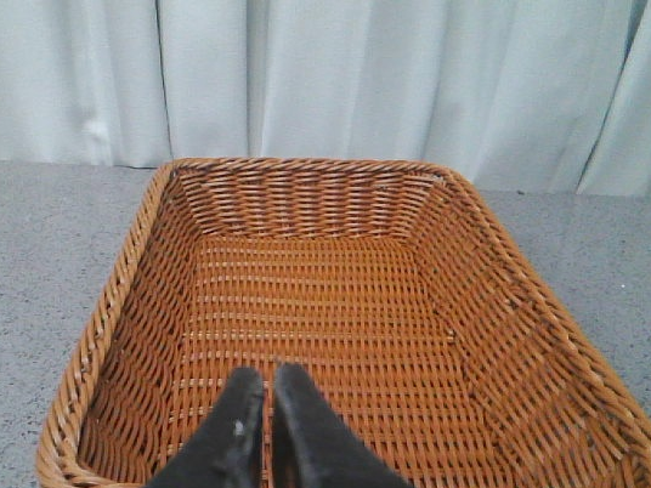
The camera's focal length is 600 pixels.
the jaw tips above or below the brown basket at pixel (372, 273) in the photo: below
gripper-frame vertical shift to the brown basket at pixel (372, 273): down 8.8 centimeters
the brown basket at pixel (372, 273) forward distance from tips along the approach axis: 31.4 centimeters
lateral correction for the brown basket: right
